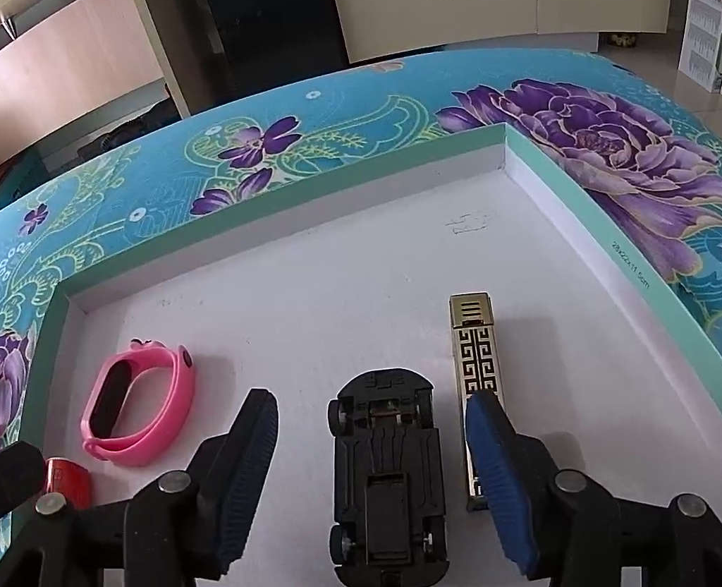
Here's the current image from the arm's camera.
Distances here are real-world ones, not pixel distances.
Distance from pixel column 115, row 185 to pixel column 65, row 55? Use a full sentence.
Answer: Pixel column 115, row 185 lies at a distance from pixel column 65, row 55 of about 124.4 cm.
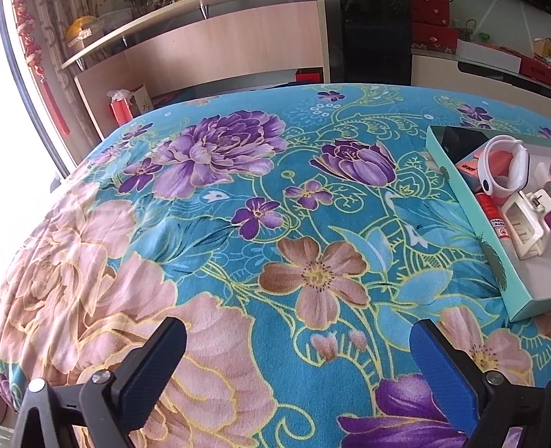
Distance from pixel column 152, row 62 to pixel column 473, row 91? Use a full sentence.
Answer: Pixel column 152, row 62 lies at a distance from pixel column 473, row 91 of about 186.7 cm.
